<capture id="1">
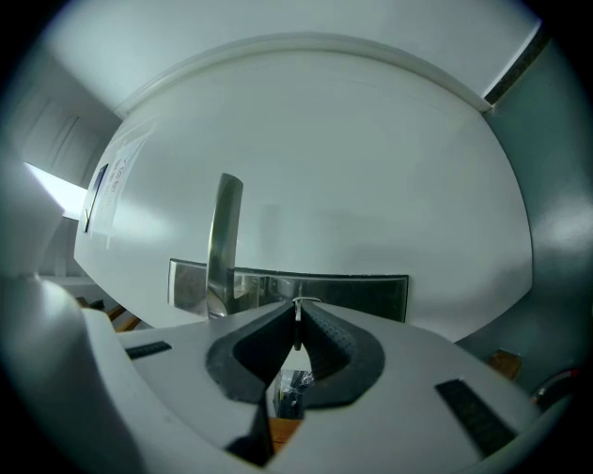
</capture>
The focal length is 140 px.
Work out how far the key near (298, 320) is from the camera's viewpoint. ~9.9 cm
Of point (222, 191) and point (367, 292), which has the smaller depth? Point (222, 191)
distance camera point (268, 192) ~18.9 cm
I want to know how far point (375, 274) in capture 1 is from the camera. ~16.5 cm
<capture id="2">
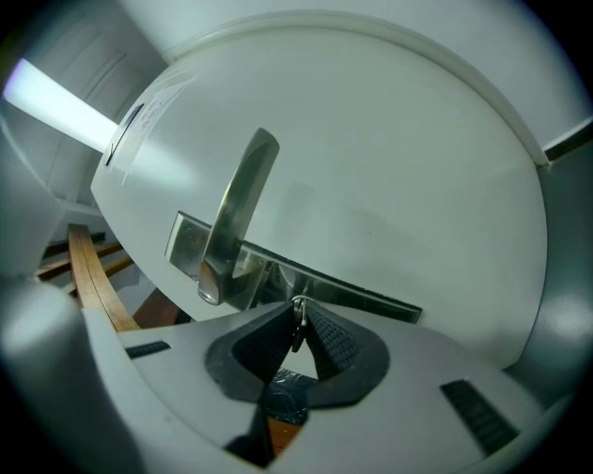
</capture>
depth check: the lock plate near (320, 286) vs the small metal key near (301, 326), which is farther The lock plate
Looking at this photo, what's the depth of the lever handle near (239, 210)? ~8.8 cm
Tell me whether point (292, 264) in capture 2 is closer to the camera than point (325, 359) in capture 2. No
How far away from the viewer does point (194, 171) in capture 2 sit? ~16.3 cm
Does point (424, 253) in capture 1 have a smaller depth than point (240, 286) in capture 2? No
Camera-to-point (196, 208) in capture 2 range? ~15.6 cm
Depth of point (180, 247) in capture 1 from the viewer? ~18.3 cm
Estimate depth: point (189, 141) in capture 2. ~17.2 cm
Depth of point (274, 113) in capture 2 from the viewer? ~15.9 cm
